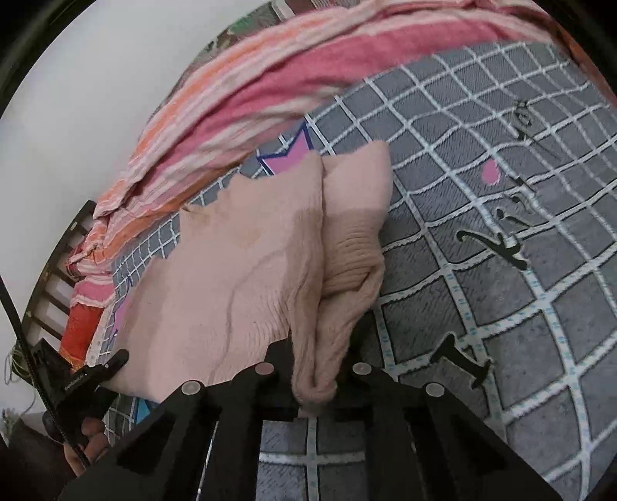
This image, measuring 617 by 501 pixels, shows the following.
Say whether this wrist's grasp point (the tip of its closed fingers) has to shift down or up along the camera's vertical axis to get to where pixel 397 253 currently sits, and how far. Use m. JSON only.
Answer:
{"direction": "up", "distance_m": 0.042}

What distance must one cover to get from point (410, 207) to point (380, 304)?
0.242 ft

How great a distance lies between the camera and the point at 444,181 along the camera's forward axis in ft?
0.481

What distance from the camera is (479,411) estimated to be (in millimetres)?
62

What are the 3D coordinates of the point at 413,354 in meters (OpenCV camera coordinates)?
(0.045, 0.042, 0.096)

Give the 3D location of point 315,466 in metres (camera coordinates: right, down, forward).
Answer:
(0.001, 0.095, 0.081)

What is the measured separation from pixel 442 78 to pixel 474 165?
119 mm

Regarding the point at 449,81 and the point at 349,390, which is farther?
the point at 449,81

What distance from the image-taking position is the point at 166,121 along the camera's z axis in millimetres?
292

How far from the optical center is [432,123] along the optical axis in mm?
169

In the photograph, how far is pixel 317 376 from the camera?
77 mm

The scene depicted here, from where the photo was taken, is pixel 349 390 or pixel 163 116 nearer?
pixel 349 390

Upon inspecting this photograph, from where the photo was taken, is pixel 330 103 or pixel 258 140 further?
pixel 258 140

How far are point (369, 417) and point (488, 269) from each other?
0.091 metres

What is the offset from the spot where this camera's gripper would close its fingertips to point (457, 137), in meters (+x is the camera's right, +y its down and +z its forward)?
(0.119, -0.141, 0.022)

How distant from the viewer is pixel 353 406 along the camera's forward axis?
6.4 centimetres

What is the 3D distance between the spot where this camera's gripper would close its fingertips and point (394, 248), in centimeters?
6.7

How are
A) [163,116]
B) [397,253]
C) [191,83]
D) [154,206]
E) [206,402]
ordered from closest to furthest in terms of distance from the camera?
[206,402] < [397,253] < [191,83] < [163,116] < [154,206]

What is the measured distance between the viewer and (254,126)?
27.7 cm

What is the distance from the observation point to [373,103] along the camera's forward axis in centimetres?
20.0

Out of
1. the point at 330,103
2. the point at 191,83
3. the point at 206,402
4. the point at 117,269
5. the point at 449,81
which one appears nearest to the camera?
the point at 206,402

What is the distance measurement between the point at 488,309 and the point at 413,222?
77mm

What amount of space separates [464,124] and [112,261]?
0.839 meters

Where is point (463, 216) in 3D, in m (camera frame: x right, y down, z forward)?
(0.092, -0.028, 0.123)

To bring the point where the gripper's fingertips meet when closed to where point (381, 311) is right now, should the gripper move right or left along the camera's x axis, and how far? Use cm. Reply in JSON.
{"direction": "right", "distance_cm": 3.5}

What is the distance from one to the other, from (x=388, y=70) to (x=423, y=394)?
0.282 metres

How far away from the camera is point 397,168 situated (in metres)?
0.179
